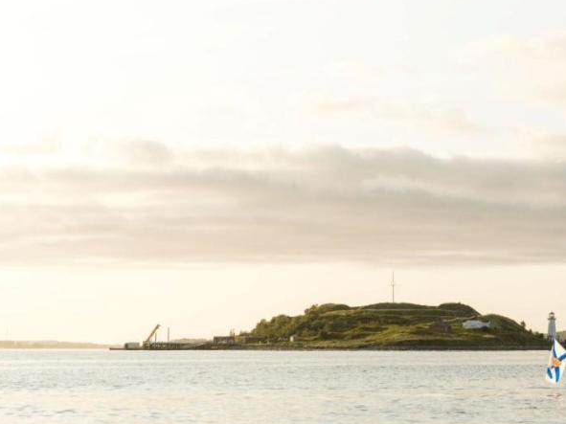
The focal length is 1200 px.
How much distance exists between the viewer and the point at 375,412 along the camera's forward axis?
212 feet

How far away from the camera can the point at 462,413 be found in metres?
62.1

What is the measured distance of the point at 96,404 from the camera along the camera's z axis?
260 feet

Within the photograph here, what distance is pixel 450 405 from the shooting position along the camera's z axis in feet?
234

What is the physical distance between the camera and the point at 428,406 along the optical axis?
70.6 meters

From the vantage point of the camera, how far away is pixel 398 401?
77.5 m

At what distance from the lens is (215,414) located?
65.1 metres

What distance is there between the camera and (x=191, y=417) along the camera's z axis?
62.8 metres
